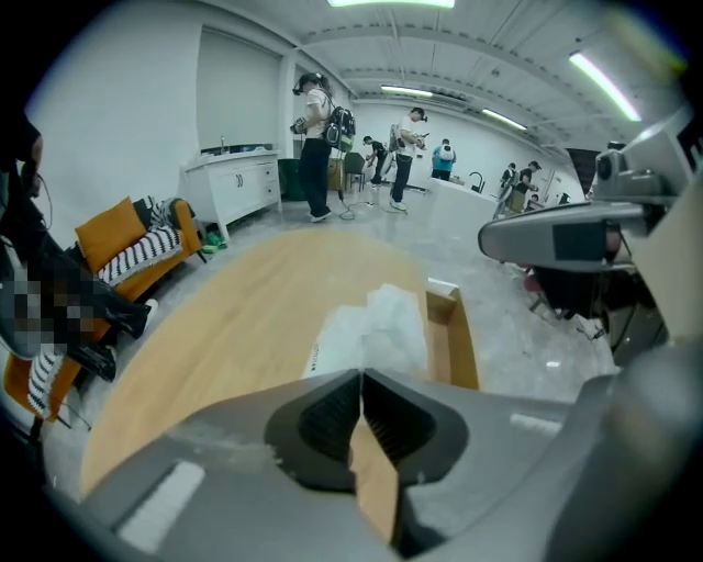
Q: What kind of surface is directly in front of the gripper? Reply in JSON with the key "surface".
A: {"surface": "light wooden table"}
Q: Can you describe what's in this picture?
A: A wide-angle view past a gripper's jaws shows a wooden table in a bright white room, with several people standing in the background.
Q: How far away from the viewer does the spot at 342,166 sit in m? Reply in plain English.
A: Roughly 2.93 metres from the viewpoint.
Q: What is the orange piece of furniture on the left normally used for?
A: It is normally used for sitting on.
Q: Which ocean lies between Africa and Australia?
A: The Indian Ocean
